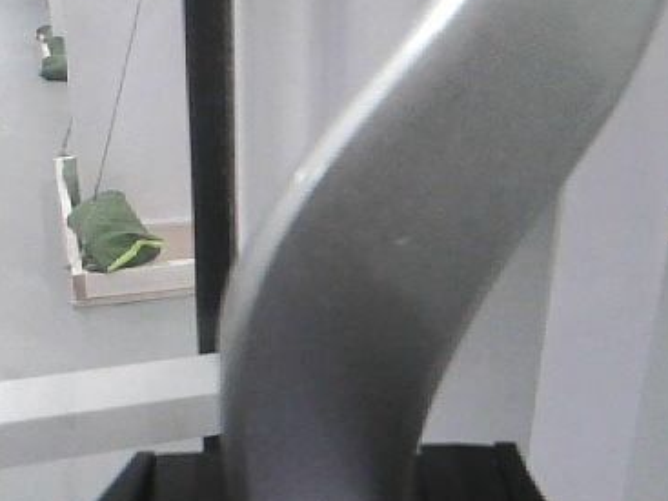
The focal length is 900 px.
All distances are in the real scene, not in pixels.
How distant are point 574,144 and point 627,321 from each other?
0.160 meters

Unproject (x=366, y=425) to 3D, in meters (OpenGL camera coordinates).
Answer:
(0.003, -0.018, -0.090)

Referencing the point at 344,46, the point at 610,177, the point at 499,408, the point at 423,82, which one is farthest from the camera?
the point at 344,46

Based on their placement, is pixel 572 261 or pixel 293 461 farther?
pixel 572 261

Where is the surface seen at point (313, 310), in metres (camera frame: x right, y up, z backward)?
(-0.002, -0.006, -0.085)

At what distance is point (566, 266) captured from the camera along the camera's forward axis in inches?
9.01

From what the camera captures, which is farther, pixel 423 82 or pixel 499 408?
pixel 499 408

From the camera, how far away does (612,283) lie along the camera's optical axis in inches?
9.18

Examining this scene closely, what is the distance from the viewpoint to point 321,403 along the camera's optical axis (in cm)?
8.8

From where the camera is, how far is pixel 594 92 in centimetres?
9.0

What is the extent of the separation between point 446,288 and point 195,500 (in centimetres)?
3.6

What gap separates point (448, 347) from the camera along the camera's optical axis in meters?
0.092

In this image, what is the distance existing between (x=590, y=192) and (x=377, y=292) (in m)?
0.151

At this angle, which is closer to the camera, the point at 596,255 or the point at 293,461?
the point at 293,461

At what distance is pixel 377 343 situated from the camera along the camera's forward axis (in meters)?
0.088

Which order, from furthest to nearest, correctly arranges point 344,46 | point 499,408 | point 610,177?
point 344,46 → point 499,408 → point 610,177

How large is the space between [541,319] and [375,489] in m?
0.149

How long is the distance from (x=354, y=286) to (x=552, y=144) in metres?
0.024

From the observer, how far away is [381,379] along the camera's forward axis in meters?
0.089

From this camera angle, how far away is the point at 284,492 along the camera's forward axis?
0.091 m

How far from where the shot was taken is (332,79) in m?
0.337

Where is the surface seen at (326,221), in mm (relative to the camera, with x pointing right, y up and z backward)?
(-1, 3, -83)

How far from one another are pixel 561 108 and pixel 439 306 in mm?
23
